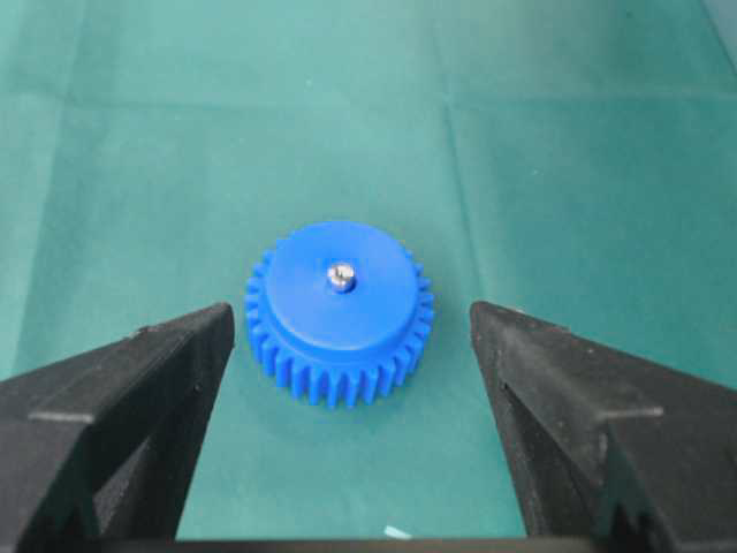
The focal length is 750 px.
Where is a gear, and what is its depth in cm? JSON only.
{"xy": [342, 315], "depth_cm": 34.4}
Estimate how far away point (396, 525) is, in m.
0.335
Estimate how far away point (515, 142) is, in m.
0.461
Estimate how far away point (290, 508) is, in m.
0.339
